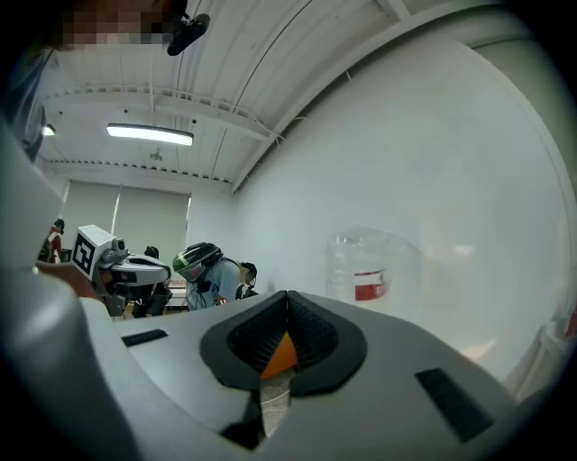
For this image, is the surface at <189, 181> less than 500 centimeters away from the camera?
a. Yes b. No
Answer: a. Yes
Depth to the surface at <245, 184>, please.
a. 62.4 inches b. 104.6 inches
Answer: b. 104.6 inches
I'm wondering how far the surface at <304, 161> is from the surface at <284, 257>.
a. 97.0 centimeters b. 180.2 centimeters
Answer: a. 97.0 centimeters
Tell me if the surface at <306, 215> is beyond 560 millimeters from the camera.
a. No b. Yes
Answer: b. Yes
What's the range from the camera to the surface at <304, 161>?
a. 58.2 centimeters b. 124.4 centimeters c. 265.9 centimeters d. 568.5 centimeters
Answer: b. 124.4 centimeters
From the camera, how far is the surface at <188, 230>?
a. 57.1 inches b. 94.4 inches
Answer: b. 94.4 inches
